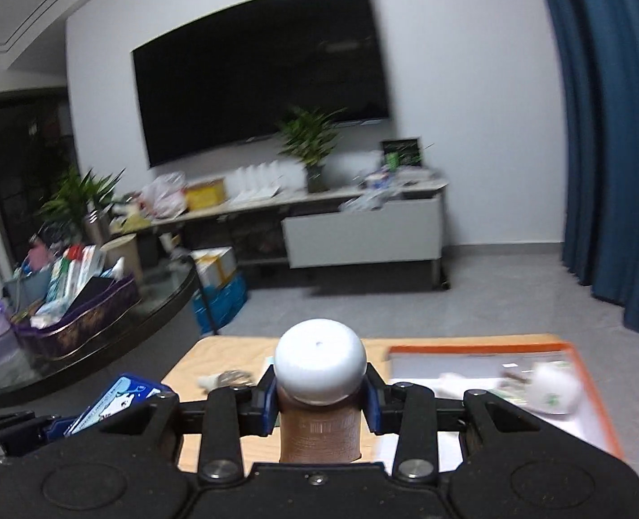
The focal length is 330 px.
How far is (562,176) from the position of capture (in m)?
1.382

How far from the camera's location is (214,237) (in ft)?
5.069

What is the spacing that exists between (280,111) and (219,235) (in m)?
0.681

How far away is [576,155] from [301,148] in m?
1.269

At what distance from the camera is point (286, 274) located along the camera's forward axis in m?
1.811

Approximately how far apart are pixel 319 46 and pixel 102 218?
4.189 feet

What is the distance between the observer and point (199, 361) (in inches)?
18.82

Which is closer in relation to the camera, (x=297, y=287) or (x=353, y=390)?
(x=353, y=390)

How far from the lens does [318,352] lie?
0.099 metres

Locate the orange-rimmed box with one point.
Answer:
(599, 403)

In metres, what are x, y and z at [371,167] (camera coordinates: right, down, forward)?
(0.261, -0.465, 1.642)

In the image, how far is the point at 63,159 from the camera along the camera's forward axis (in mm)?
2859

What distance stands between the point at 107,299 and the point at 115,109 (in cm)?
198.2

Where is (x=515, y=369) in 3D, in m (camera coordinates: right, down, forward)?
(0.204, 0.109, 0.294)

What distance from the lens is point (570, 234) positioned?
1.294m

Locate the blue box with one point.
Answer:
(114, 401)

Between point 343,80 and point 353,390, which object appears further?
point 343,80

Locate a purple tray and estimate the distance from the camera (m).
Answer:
[81, 312], 0.452 m

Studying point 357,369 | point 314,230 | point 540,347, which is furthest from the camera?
point 314,230

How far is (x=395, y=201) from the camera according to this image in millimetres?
1219

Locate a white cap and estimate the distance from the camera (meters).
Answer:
(321, 363), 0.097 meters
